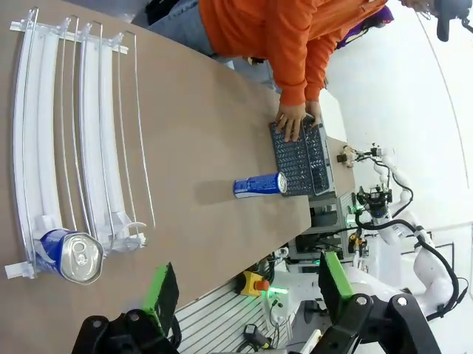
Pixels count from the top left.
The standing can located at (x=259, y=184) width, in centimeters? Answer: roughly 5cm
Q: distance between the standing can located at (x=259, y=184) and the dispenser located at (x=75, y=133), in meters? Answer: 0.44m or so.
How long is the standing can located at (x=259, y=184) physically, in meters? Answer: I'd say 0.14m.
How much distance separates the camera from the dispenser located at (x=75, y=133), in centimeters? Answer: Close to 35cm.
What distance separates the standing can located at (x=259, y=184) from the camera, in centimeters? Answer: It's 66cm away.
